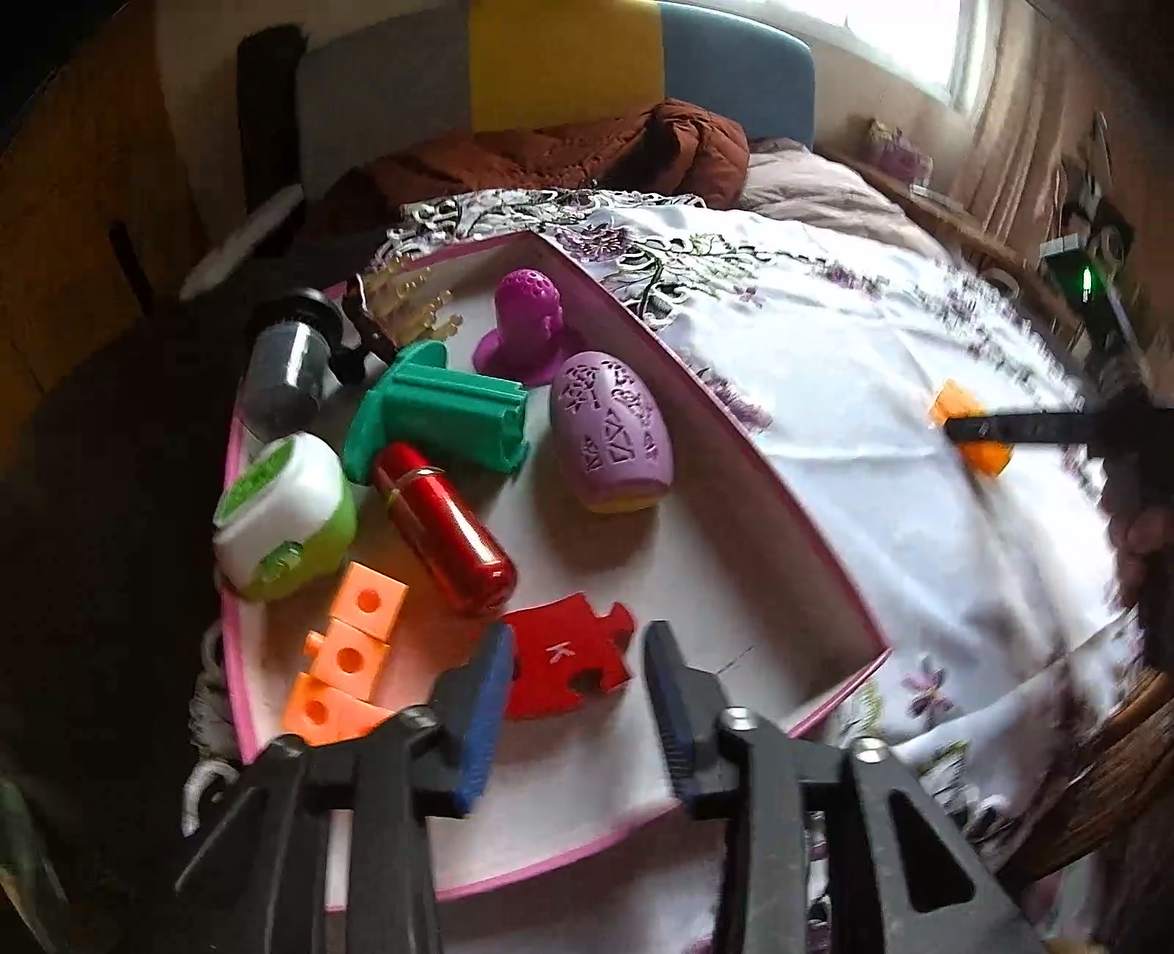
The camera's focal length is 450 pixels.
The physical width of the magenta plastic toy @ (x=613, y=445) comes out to 41 mm.
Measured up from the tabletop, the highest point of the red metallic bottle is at 19 mm.
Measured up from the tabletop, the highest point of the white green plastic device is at 44 mm.
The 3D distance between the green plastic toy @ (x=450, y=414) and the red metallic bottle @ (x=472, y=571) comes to 58 mm.
